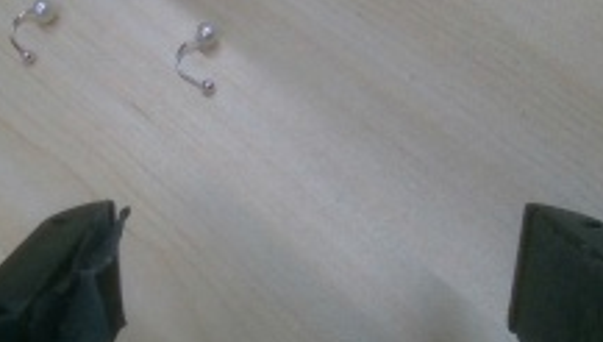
Estimate depth: the point at (362, 193). Report lengths in cm. Answer in a sentence. That's 13.5 centimeters.
How far into the scene is the point at (376, 98), counting from the camera? Report lengths in cm. Tell me briefly. Roughly 14.1 centimeters.
The point at (362, 193) is how far from the point at (468, 259)? Report lengths in cm. Tell me briefly. Roughly 2.6 centimeters in a straight line.
